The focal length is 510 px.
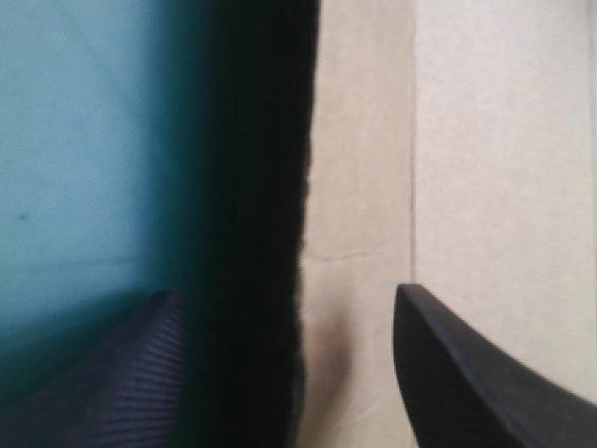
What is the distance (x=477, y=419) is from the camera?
0.248ft

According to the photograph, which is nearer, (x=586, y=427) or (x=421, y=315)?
(x=586, y=427)

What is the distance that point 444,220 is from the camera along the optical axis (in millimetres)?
217

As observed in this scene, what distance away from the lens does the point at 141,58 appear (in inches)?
5.42

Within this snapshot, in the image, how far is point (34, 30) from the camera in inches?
4.75

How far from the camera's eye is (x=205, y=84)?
14.9 centimetres

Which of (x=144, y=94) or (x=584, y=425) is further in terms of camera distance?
(x=144, y=94)

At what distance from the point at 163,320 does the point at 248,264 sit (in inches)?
2.08

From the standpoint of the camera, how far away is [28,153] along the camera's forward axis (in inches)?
4.72

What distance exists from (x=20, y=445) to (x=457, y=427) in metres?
0.063

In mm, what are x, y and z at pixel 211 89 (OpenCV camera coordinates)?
(-26, -40, 150)

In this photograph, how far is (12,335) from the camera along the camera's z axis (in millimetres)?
117

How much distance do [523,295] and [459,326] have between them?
0.181 meters

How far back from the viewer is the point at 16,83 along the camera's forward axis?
118 mm

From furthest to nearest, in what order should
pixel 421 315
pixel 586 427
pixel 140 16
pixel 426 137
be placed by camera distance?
pixel 426 137
pixel 140 16
pixel 421 315
pixel 586 427

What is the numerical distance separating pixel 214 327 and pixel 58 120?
0.231 feet

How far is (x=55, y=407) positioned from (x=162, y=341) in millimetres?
29

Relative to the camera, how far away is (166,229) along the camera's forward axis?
0.140 metres

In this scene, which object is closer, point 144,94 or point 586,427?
point 586,427

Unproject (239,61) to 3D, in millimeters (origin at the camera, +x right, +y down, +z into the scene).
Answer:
(-18, -51, 156)

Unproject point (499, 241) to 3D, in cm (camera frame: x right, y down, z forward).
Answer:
(9.4, 0.8, 24.6)

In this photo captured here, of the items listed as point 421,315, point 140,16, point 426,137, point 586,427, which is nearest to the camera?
point 586,427

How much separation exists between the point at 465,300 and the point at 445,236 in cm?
3.0
